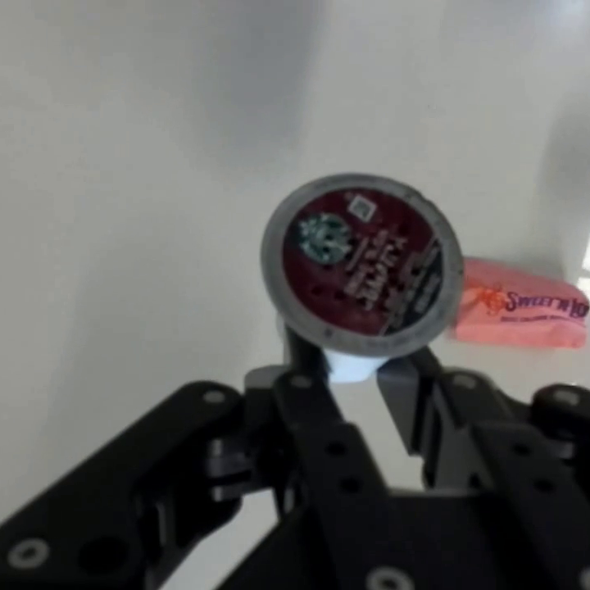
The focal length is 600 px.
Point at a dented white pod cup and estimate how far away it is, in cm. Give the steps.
Pixel: (360, 248)
Opposite edges: (315, 180), (410, 353)
Apparent span = sqrt((410 - 315)^2 + (353 - 180)^2) = 197 px
Actual span: about 4.6 cm
Depth = focal length * actual span / apparent span = 600 * 4.6 / 197 = 14.0 cm
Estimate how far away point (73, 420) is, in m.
0.241
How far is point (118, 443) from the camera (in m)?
0.106
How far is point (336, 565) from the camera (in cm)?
7.1
